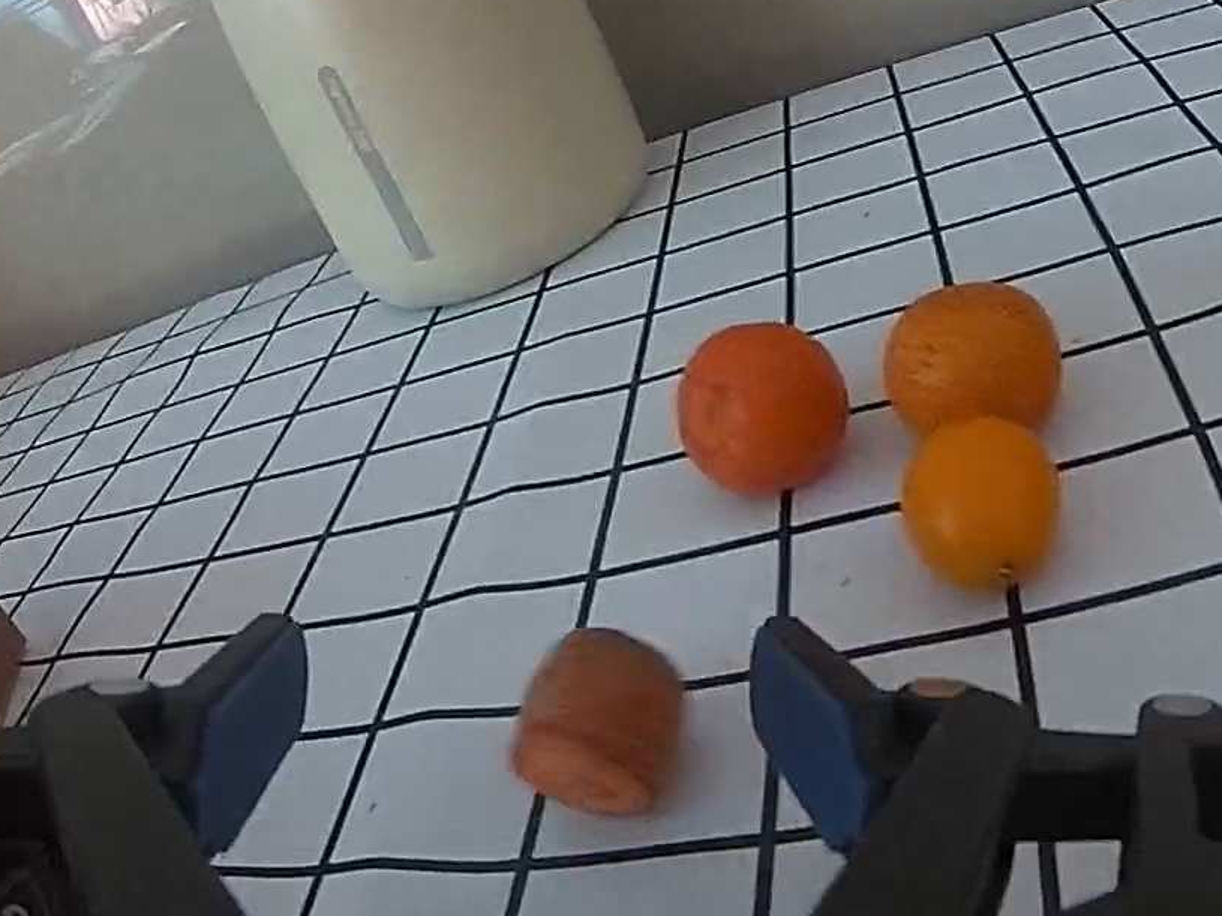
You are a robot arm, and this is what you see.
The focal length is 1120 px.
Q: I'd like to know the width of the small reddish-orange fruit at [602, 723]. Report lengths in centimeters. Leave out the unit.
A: 3.0
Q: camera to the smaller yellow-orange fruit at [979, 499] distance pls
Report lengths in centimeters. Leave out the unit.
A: 18.7
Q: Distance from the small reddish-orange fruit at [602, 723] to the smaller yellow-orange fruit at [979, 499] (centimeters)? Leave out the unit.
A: 7.7
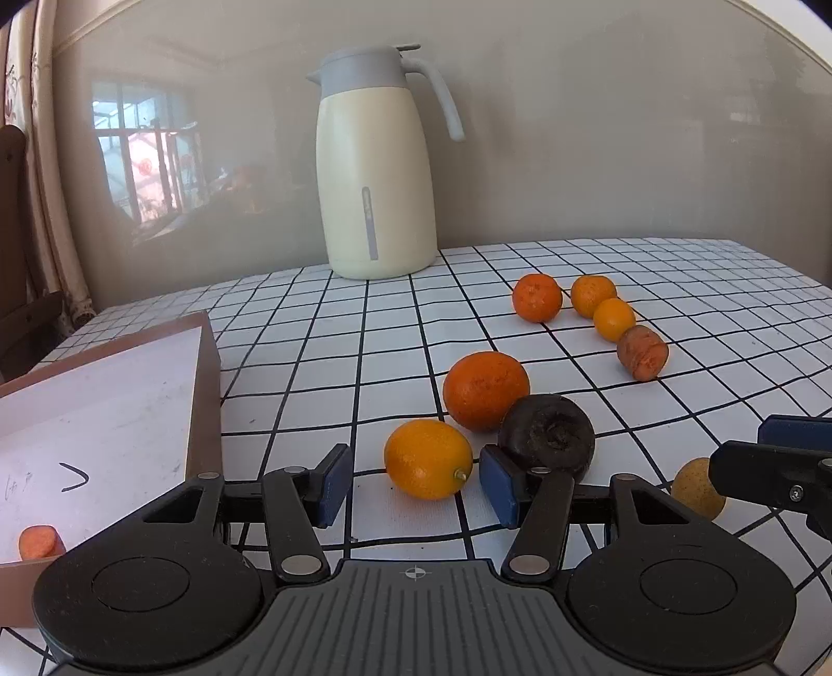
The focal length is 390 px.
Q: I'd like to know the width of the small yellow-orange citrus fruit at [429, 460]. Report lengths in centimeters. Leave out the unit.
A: 3.4
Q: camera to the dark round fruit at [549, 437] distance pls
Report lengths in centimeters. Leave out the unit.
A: 14.7
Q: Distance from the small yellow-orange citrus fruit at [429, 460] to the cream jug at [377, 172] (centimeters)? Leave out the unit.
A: 32.6
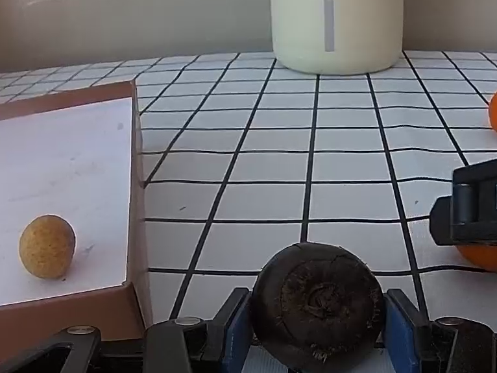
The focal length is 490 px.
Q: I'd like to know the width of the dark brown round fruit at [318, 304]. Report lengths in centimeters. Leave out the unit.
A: 3.9
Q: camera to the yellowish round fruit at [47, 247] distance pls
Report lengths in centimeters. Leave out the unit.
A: 17.6
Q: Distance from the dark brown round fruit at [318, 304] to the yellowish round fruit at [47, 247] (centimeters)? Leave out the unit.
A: 11.8
